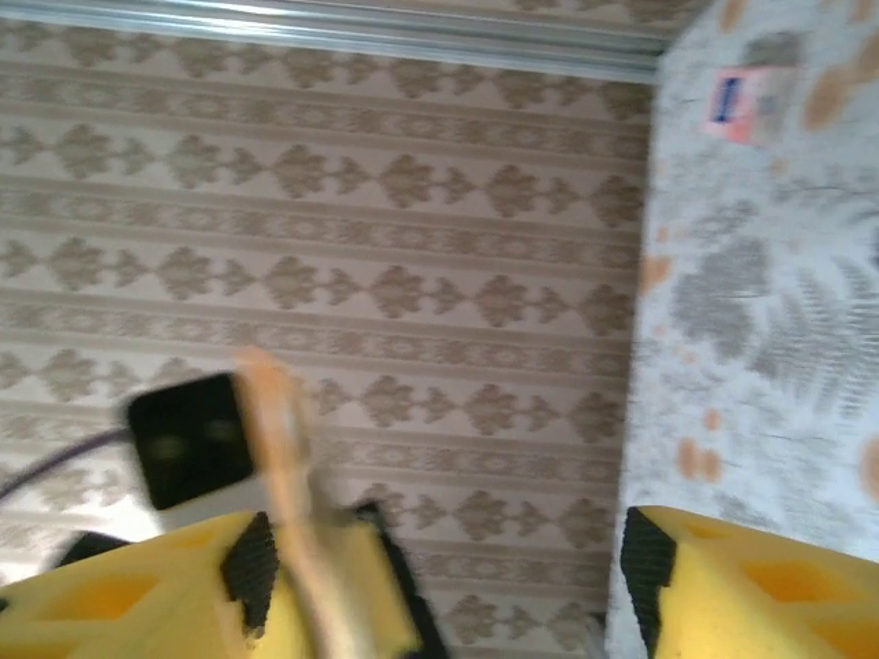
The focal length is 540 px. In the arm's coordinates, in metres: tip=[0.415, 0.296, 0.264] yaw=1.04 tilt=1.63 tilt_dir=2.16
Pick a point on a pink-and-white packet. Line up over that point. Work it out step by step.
Pink-and-white packet: at (742, 103)
Spot straight below the gripper: right of the image
Gap right in the image ≈ 0.233 m (as if seen from straight overhead; perspective puts the point's pixel left of the landing spot)
Gap up in the image ≈ 0.302 m
Image right, in the arm's axes = (cos(yaw), sin(yaw)) = (cos(1.04), sin(1.04)) = (0.506, 0.862)
Image up, in the arm's axes = (-sin(yaw), cos(yaw)) = (-0.862, 0.506)
Move = gap right · image right + gap up · image up = 0.233 · (0.506, 0.862) + 0.302 · (-0.862, 0.506) = (-0.142, 0.354) m
Goal = tip + move = (0.415, 0.296) + (-0.142, 0.354) = (0.273, 0.650) m
Distance to move = √((-0.142)² + 0.354²) = 0.381 m
Lined up before moving (within 0.02 m)? 0.381 ≥ 0.02, so no
